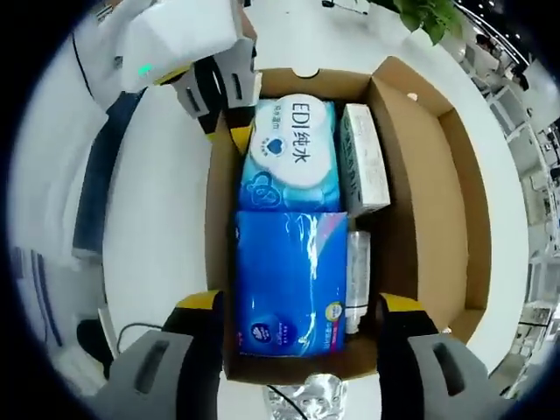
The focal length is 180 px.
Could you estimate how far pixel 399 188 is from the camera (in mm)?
138

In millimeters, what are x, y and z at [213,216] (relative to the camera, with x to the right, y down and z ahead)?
(-58, 3, 127)

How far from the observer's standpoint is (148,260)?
0.631 feet

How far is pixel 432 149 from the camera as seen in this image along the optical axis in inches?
6.21

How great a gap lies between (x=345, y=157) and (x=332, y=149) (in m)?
0.03

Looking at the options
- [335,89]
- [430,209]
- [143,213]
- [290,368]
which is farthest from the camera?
[143,213]

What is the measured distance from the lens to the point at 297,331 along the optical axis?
0.417 feet

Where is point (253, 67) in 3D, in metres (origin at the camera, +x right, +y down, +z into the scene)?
(-0.032, -0.115, 0.111)

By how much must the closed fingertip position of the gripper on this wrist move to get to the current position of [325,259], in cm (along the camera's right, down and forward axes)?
(1.4, -1.9, 1.4)

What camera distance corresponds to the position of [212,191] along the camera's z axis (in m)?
0.13

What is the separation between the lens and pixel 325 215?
152 millimetres

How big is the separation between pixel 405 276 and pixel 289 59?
400mm

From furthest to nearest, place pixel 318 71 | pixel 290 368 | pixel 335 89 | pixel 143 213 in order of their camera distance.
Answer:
pixel 143 213, pixel 335 89, pixel 318 71, pixel 290 368

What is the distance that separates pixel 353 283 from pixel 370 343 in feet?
0.22

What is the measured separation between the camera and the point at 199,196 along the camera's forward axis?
21.2 centimetres

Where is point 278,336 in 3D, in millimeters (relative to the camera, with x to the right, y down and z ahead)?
(-12, 100, 126)

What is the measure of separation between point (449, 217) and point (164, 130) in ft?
1.38

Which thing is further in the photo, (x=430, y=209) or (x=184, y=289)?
(x=184, y=289)

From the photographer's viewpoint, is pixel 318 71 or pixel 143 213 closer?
pixel 318 71

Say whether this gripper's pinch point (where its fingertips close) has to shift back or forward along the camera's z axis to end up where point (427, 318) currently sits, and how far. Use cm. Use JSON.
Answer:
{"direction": "back", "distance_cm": 6.5}

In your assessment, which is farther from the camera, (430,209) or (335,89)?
(335,89)

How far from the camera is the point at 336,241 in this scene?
0.15 m

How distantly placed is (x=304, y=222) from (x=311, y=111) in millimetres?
114

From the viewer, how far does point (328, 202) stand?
16.0 cm

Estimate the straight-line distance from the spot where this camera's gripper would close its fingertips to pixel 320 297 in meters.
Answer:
0.02

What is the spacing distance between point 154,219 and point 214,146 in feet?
0.53

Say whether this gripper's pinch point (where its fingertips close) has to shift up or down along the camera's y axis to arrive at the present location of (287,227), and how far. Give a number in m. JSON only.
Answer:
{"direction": "up", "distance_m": 0.044}
